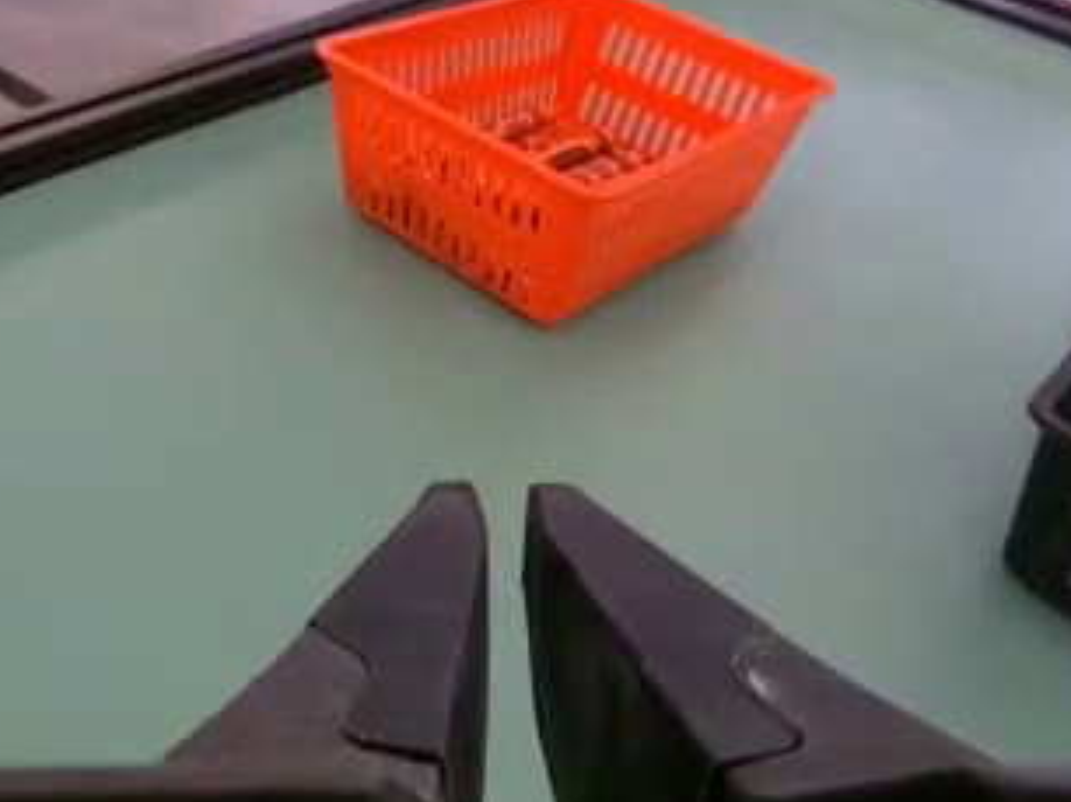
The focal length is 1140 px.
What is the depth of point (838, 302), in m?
0.392
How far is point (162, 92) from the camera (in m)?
0.417
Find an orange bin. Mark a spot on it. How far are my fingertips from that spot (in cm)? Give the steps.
Where the fingertips would meet: pixel (504, 540), depth ≈ 11.0 cm
Orange bin: pixel (565, 124), depth ≈ 46.0 cm
Forward = object depth - fingertip depth = 46.0 - 11.0 = 35.0 cm
Right of the fingertips ≈ 5.7 cm
Down from the fingertips ≈ -10.7 cm
Straight-line distance = √(forward² + right² + down²) = √(35.0² + 5.7² + (-10.7)²) = 37.0 cm
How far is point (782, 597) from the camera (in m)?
0.274
